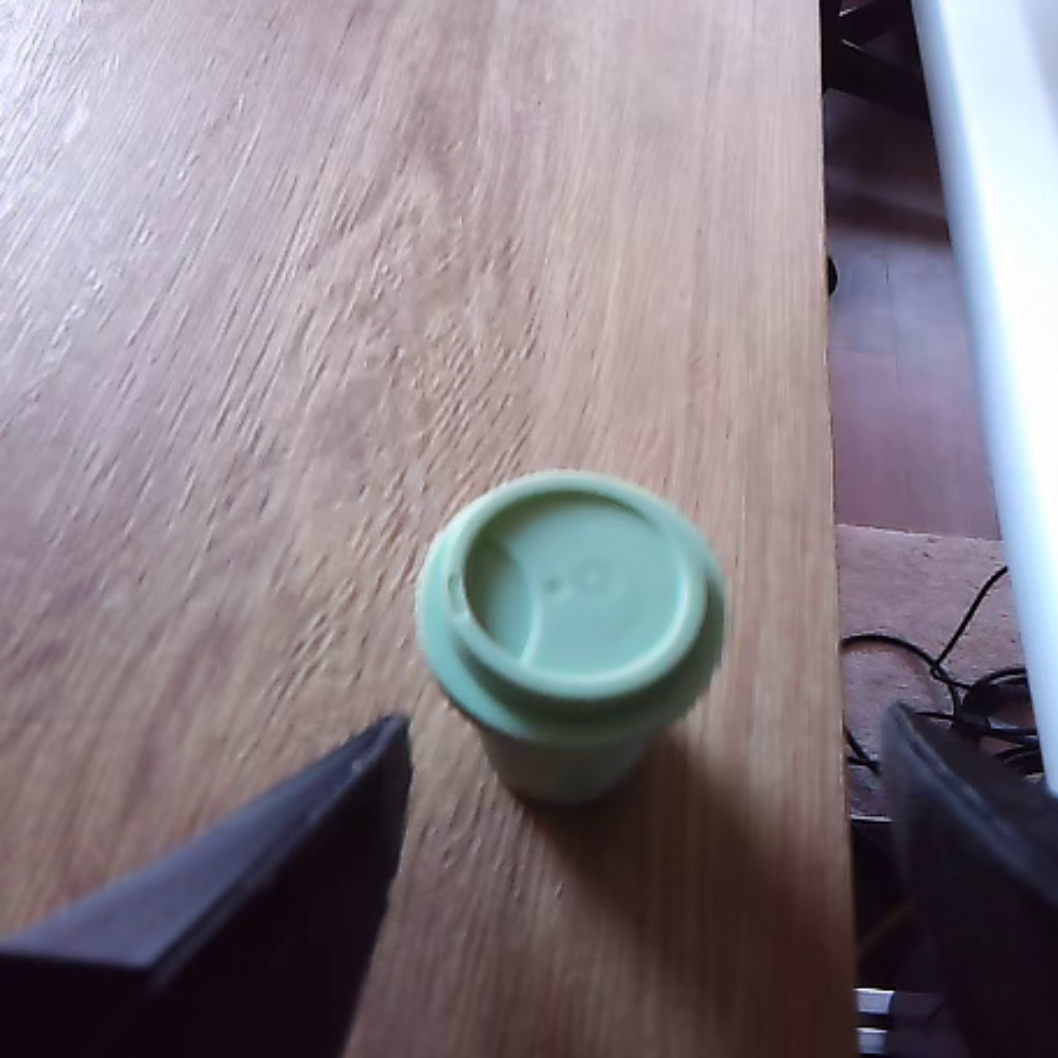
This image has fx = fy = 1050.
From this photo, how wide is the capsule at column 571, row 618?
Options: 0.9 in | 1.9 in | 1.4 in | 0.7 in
1.4 in

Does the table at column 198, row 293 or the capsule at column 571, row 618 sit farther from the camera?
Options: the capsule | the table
the table

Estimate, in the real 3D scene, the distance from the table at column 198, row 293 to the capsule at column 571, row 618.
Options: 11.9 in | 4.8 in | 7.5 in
4.8 in

